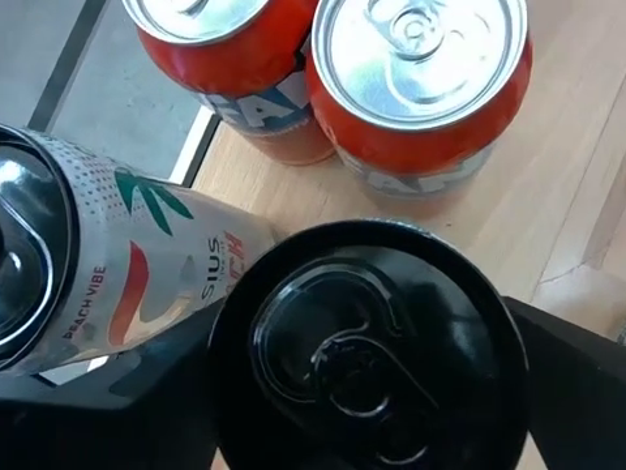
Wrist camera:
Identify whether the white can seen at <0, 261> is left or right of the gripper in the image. left
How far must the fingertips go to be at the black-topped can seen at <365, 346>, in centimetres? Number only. 2.9
